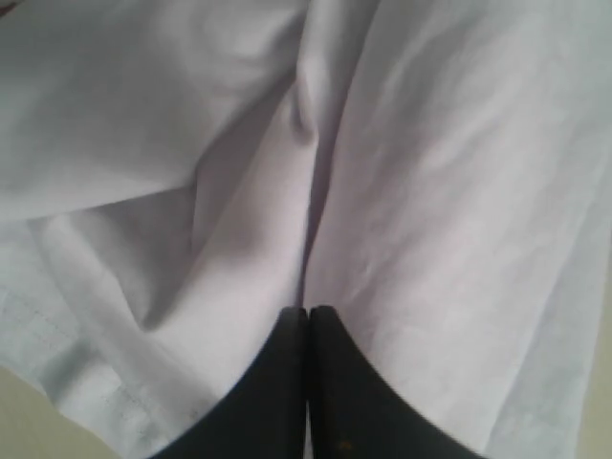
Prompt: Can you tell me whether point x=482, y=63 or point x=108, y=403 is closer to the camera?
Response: point x=482, y=63

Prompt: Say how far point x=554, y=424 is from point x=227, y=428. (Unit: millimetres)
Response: ~143 mm

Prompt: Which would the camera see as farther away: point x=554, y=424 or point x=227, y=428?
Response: point x=554, y=424

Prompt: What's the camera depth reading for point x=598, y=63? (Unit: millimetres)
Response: ~164 mm

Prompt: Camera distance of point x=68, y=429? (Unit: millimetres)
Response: ~182 mm

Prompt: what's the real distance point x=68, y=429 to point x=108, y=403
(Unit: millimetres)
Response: ~22 mm

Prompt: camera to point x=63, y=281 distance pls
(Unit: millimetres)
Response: ~176 mm

